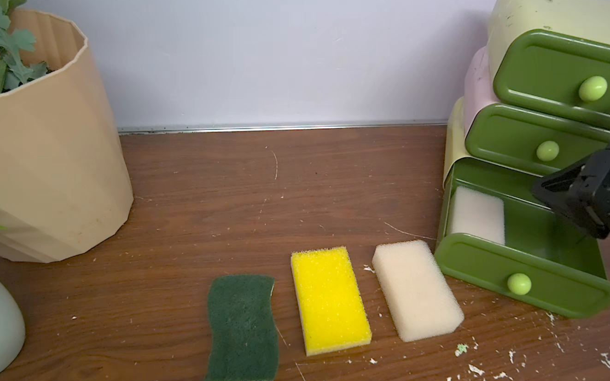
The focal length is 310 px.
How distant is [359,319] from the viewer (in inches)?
12.39

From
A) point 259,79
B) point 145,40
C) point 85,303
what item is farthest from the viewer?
point 259,79

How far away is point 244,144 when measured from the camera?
0.556 m

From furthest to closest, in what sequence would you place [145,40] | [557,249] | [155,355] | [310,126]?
[310,126] → [145,40] → [557,249] → [155,355]

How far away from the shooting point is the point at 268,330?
29.8 cm

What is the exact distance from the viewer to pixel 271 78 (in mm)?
564

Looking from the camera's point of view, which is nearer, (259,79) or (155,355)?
(155,355)

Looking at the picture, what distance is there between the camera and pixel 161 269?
372 millimetres

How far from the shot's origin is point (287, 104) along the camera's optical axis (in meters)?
0.597

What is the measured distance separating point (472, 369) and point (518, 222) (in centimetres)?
24.7

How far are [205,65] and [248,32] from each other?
8.3 centimetres

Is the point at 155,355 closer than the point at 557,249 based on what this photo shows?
Yes

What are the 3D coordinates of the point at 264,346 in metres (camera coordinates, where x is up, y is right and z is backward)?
(-0.142, -0.038, -0.288)

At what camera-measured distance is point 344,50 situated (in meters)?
0.554

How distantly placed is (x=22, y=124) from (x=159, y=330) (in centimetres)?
20.1

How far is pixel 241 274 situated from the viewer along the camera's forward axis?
372 millimetres

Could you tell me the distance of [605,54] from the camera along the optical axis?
314mm

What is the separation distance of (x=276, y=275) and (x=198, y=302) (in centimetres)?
9.1

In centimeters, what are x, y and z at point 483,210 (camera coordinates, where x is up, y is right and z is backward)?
(-2.8, 25.4, -42.0)

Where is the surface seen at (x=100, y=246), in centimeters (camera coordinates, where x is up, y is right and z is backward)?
(-6.7, -24.7, -39.3)

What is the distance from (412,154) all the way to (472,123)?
157 mm

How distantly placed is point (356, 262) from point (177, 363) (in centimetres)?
22.6

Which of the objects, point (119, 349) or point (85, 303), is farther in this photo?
point (85, 303)
